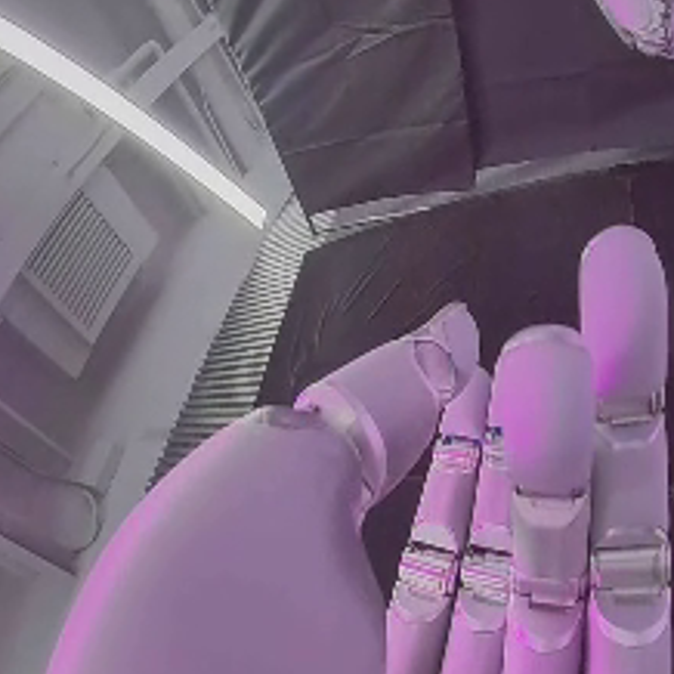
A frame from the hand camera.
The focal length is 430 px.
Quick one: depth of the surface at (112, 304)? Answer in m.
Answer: 1.92
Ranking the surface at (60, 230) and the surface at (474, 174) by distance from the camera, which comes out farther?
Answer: surface at (60, 230)
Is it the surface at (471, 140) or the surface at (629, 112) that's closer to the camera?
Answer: surface at (629, 112)
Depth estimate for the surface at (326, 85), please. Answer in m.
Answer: 1.40
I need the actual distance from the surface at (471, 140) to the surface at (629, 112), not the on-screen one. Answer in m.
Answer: 0.48
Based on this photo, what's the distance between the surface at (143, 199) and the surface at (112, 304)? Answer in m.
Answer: 0.54
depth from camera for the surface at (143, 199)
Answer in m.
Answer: 2.19
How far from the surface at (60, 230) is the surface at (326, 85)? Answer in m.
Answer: 1.35
